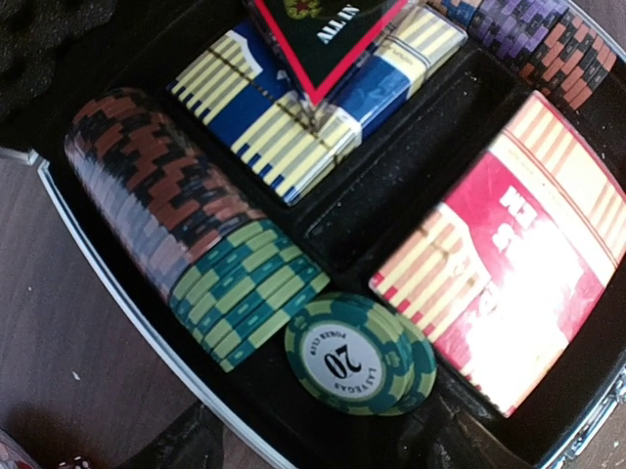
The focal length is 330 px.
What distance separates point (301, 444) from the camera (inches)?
3.3
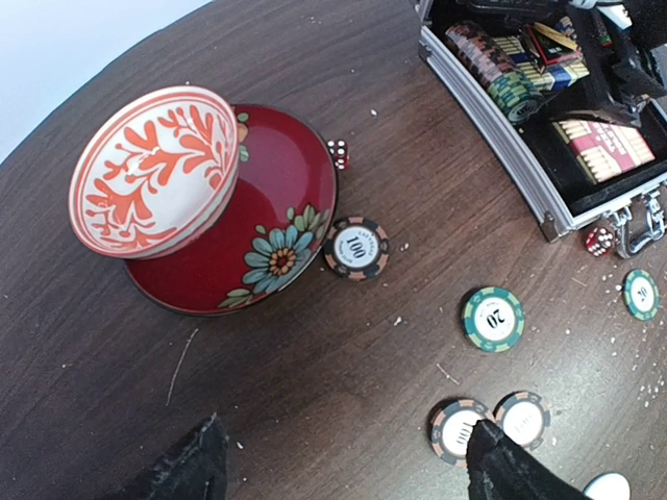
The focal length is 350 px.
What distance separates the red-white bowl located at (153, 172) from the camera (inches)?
8.6
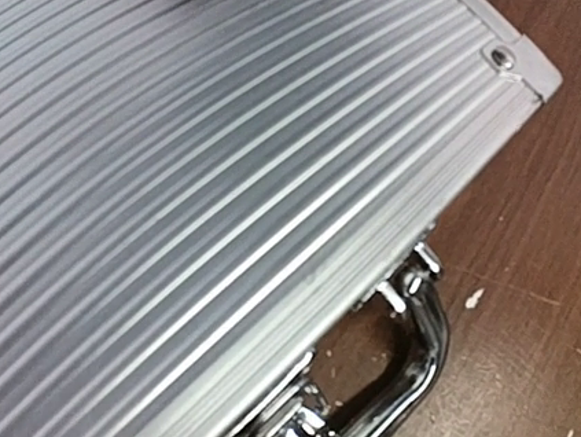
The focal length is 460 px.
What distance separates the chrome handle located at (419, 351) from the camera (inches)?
4.8
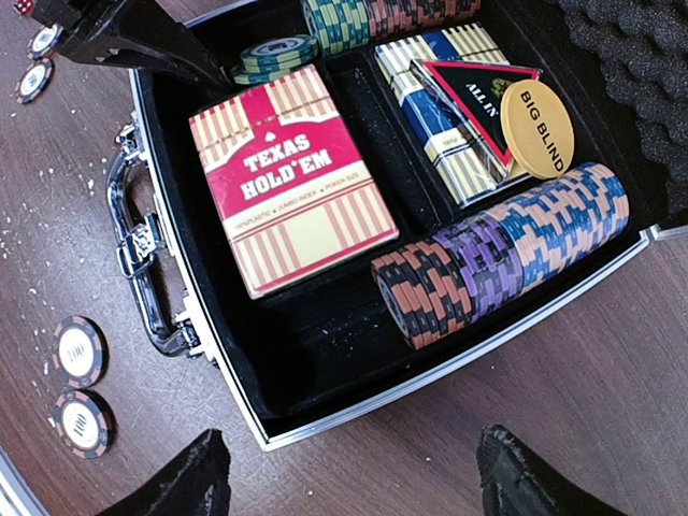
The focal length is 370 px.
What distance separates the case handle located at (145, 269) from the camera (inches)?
5.9
